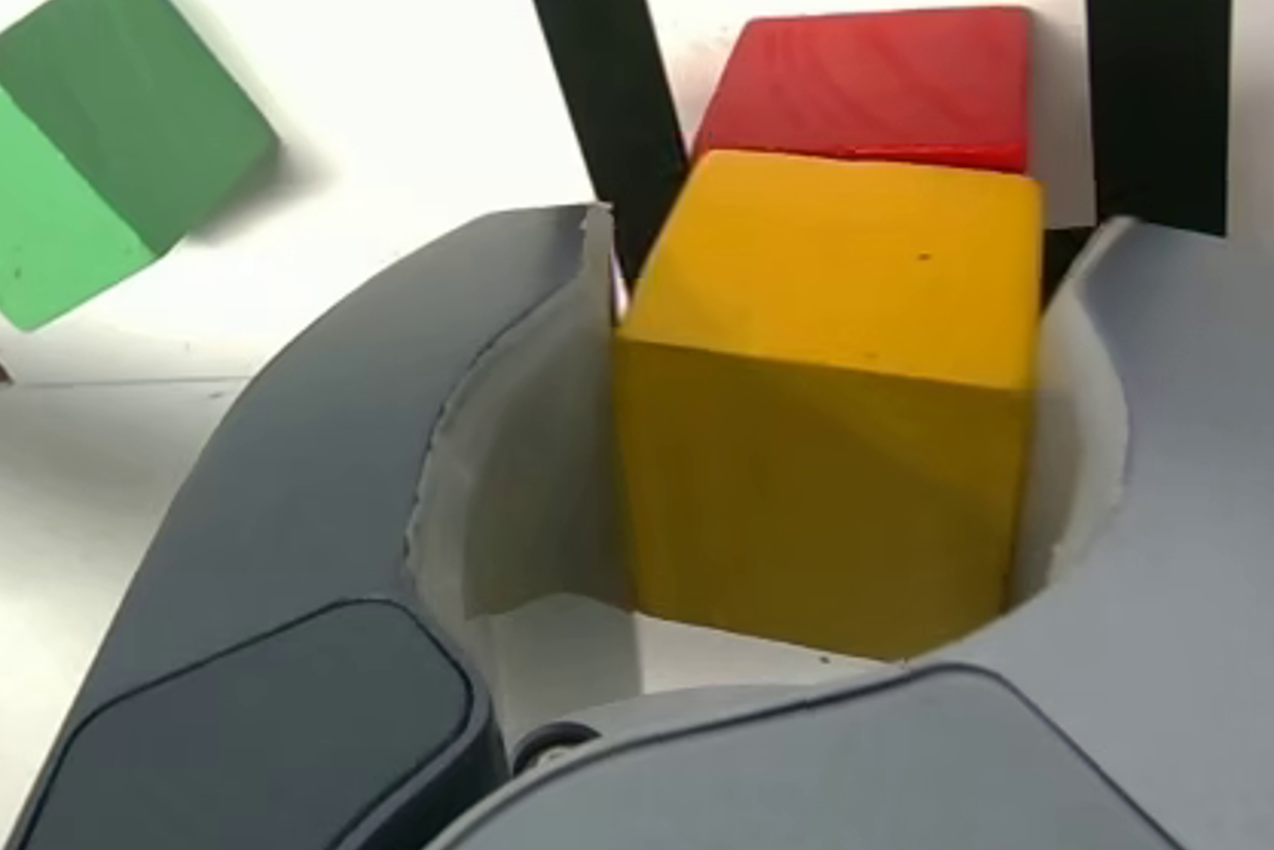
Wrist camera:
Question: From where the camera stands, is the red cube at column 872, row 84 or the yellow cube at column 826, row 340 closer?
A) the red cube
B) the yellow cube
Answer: B)

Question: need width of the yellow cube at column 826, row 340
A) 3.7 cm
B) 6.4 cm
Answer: A)

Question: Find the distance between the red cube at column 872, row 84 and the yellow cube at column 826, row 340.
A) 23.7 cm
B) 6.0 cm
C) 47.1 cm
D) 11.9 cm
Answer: B)

